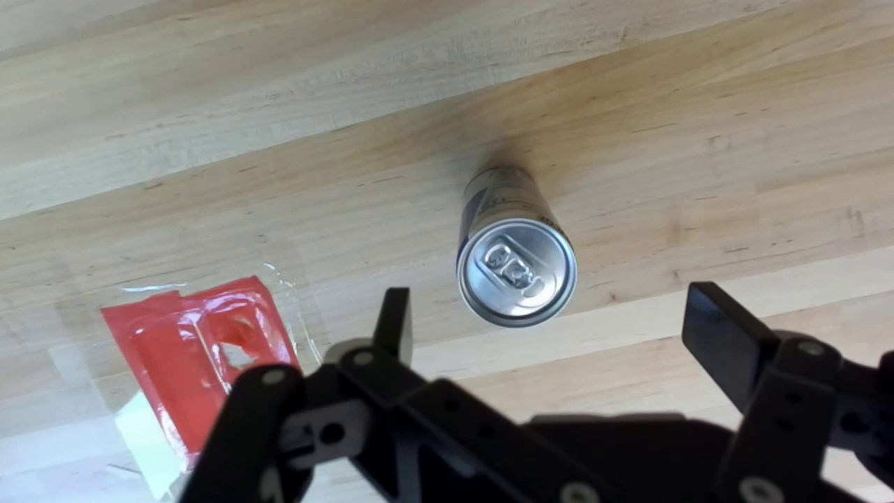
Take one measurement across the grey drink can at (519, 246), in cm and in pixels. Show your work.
Actual size ≈ 4.7 cm
Edges: (459, 246), (571, 246)
Apparent size = 571 - 459 = 112 px
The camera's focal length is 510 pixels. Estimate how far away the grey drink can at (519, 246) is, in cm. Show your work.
Distance from the camera = focal length * actual size / apparent size = 510 * 4.7 / 112 = 21.4 cm
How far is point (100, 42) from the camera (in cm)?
31.0
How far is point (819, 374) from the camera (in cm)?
10.8
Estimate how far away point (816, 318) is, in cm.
35.0
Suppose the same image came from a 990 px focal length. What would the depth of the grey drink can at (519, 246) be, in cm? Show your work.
Distance from the camera = focal length * actual size / apparent size = 990 * 4.7 / 112 = 41.5 cm
